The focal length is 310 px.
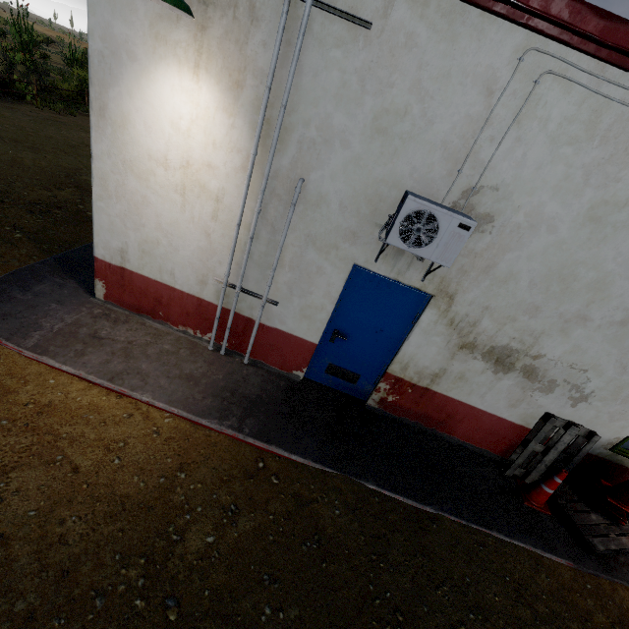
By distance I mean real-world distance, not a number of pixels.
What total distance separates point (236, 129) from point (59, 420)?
3.82 metres

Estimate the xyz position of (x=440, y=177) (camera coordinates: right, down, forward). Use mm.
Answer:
(1393, -1512, 3469)

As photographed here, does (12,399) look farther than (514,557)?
No

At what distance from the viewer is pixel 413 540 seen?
12.1 ft

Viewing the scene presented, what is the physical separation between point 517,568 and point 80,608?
4570mm

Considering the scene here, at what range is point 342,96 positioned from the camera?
3.27 m

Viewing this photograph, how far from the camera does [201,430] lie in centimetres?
398

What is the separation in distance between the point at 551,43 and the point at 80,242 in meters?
7.78

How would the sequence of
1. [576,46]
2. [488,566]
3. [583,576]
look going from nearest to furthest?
[576,46], [488,566], [583,576]

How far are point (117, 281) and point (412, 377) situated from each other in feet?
15.8

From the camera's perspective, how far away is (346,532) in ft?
11.5

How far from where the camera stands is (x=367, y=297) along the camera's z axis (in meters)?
4.38

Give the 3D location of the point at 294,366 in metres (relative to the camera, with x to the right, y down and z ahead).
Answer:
(-0.33, 0.84, 5.11)

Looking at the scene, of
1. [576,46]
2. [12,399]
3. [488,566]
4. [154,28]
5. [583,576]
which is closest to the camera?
[576,46]

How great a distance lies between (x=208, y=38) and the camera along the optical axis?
10.6ft

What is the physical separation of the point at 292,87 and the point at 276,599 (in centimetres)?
498

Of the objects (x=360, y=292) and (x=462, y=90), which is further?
(x=360, y=292)

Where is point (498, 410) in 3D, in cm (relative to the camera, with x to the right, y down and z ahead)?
(283, 147, 484)

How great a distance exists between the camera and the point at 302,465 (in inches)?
158

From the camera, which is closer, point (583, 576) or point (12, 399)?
point (12, 399)

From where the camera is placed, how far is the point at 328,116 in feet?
11.1

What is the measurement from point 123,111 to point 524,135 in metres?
4.43

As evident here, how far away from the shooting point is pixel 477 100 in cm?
310
